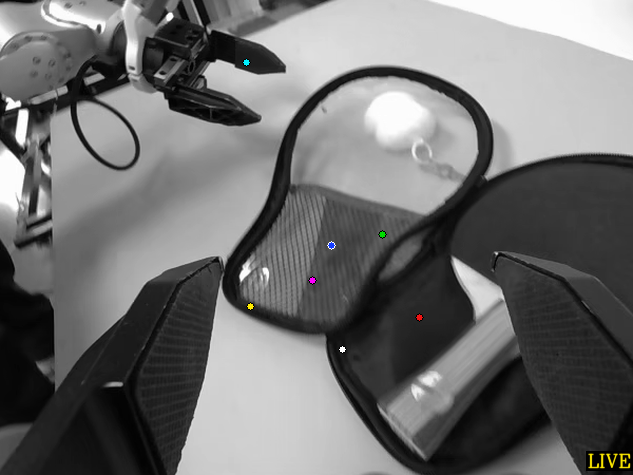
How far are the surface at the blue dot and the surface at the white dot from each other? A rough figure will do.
Looks like 4in.
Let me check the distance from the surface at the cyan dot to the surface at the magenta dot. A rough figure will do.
Best guess: 9in.
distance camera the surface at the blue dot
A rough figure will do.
I'd estimate 13in.
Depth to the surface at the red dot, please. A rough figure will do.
The surface at the red dot sits about 10in away.
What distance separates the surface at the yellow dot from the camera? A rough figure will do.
Depth: 12in.
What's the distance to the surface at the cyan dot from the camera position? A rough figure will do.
Depth: 16in.
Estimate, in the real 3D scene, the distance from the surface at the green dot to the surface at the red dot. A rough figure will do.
Roughly 3in.
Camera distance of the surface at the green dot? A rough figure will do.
It's about 13in away.
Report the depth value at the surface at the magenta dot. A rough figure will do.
Maybe 12in.
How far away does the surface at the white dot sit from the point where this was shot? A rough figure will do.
I'd estimate 10in.
